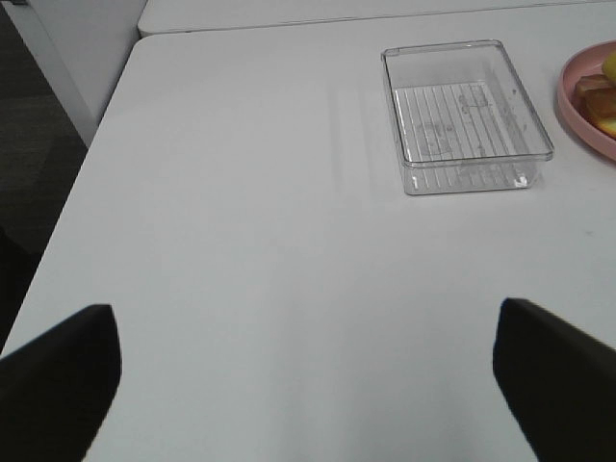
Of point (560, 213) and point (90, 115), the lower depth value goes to point (560, 213).
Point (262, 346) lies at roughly 37.7 cm from the camera.
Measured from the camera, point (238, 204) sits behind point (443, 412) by 14.0 cm.
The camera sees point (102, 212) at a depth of 48.2 cm.
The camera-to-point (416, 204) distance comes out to 45.9 cm.
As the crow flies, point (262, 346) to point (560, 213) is 29.5 cm.
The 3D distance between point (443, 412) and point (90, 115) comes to 50.4 cm.
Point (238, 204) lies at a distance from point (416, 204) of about 17.5 cm.
